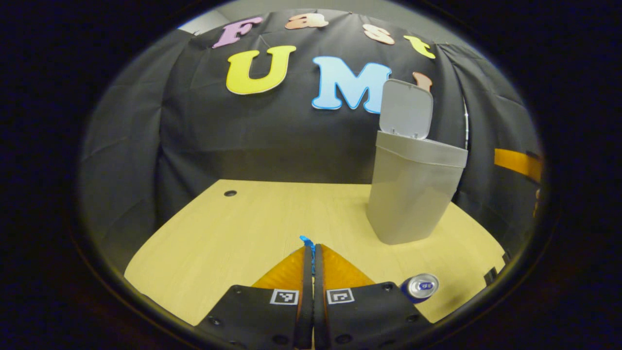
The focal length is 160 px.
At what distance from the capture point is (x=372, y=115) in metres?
0.617

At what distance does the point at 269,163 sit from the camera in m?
0.720

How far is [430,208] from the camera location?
11.03 inches

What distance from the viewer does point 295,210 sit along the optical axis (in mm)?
500

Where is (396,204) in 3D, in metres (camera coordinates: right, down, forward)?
(0.189, 0.063, 0.298)

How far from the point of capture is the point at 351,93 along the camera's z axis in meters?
0.572

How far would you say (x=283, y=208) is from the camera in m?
0.511

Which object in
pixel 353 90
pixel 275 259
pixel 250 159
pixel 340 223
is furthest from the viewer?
pixel 250 159

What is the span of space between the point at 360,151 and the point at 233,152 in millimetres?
613

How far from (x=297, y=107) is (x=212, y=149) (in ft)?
1.601

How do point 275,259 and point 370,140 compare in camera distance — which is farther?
point 370,140

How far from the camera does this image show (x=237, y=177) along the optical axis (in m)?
0.750

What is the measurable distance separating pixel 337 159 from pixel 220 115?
617 millimetres

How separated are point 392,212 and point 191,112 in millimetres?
984

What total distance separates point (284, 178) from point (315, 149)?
222 mm

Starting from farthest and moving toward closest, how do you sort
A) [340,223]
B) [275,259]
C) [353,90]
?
[353,90] → [340,223] → [275,259]

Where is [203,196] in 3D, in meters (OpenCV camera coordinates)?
(-0.450, 0.081, 0.544)

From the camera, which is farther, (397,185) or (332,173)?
(332,173)

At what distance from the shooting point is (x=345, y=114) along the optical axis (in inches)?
24.58

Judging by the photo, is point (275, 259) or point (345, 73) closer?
point (275, 259)

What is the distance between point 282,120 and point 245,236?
1.786 ft

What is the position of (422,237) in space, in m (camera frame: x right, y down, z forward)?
(0.318, 0.187, 0.327)

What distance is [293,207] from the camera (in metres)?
0.524
